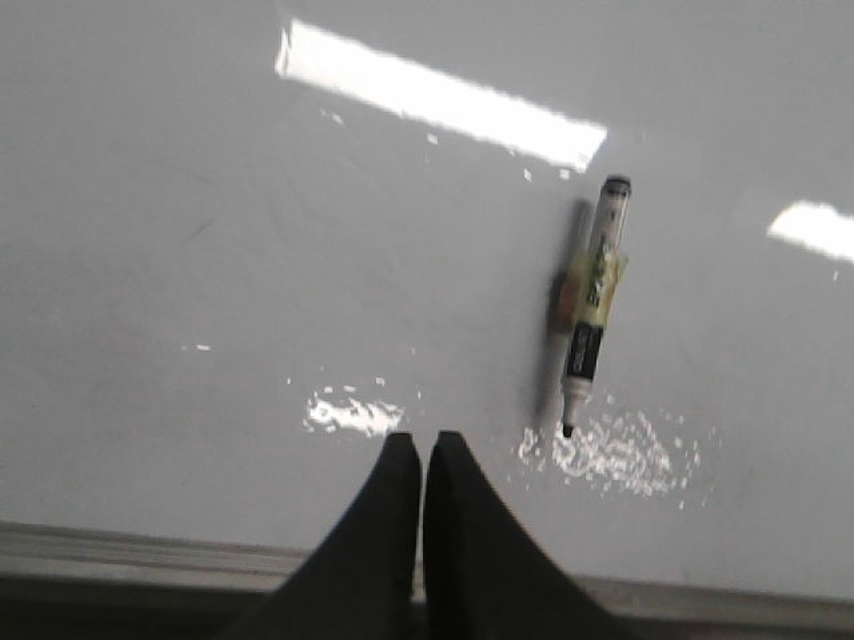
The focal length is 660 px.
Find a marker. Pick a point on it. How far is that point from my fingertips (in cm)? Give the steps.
Where the fingertips would meet: at (425, 480), depth ~ 11.6 cm
Marker: at (597, 267), depth ~ 32.5 cm
Ahead = object depth - fingertip depth = 32.5 - 11.6 = 20.9 cm
Right of the fingertips ~ 8.4 cm
Down from the fingertips ~ -4.6 cm
Distance = sqrt(ahead**2 + right**2 + down**2) = sqrt(20.9**2 + 8.4**2 + (-4.6)**2) = 23.0 cm
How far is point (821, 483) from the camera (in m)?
0.392
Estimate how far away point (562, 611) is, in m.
0.066
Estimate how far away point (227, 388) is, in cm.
28.3
